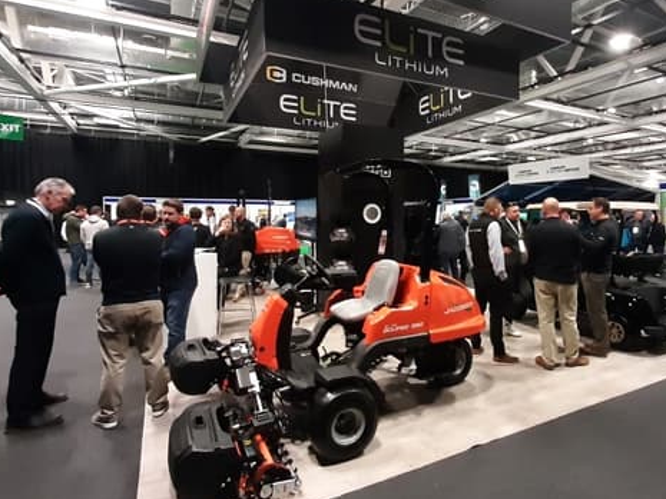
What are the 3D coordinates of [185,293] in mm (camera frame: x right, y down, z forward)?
(-1278, 371, 3936)

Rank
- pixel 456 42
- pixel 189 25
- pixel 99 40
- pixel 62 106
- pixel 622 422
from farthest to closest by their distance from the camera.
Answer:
pixel 62 106 → pixel 99 40 → pixel 189 25 → pixel 456 42 → pixel 622 422

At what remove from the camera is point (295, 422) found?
2965mm

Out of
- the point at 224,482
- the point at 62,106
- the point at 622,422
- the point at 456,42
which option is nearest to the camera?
the point at 224,482

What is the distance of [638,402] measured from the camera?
3.04 metres

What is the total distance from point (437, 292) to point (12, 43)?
766 cm

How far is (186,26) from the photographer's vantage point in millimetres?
5331

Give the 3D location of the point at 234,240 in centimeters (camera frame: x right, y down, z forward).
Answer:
(-141, -17, 637)

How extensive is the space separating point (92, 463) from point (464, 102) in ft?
16.0

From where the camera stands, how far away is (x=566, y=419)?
113 inches

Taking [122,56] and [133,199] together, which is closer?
[133,199]

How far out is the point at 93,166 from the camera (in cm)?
1563

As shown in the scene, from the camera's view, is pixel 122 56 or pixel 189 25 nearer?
pixel 189 25

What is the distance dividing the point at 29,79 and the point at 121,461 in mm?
8238

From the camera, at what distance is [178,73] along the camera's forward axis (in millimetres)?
7974

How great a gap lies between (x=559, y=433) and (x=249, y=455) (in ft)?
6.61

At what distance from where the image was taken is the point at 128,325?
10.1 ft

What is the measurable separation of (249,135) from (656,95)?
11.3 metres

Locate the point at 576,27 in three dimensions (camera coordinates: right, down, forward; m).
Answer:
(3.11, -2.83, 4.57)

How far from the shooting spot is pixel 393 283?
315 centimetres

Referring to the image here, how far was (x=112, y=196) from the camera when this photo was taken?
15769 mm

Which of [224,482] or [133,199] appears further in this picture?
[133,199]

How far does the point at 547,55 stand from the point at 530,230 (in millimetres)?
4769
